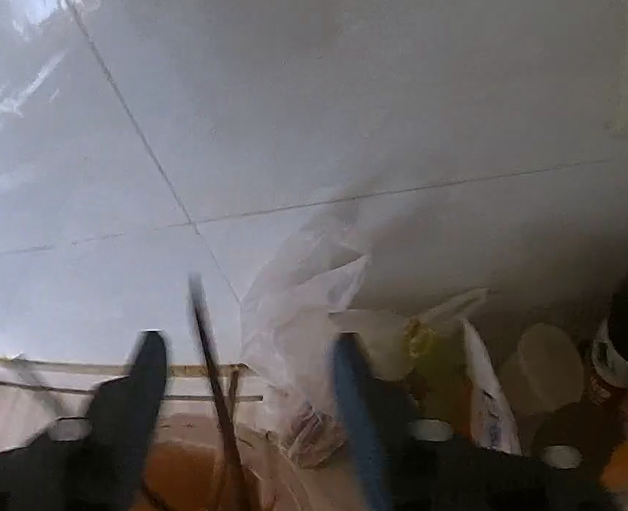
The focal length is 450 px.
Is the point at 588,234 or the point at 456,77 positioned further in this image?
the point at 588,234

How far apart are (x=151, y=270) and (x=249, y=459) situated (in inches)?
6.91

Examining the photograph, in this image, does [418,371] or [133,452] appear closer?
[133,452]

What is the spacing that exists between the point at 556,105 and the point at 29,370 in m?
0.629

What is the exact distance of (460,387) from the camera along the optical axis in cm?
28.8

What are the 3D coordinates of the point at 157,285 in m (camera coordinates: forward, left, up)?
(0.341, 0.124, -0.025)

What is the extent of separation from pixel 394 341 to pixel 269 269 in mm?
101

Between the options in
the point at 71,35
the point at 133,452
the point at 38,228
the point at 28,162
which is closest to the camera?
the point at 133,452

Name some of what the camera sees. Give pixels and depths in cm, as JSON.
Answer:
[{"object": "plastic cup", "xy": [548, 368], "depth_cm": 30.5}]

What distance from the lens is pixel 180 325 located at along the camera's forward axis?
0.383 meters

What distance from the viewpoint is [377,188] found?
26.0 centimetres

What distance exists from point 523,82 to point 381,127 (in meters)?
0.082

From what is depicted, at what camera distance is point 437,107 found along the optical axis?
218 millimetres

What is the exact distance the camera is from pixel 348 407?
10.2 centimetres

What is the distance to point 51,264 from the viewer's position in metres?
0.332

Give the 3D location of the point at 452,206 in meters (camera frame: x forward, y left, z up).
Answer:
(0.267, -0.086, 0.029)

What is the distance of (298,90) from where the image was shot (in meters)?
0.216

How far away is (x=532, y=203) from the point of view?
0.857 feet
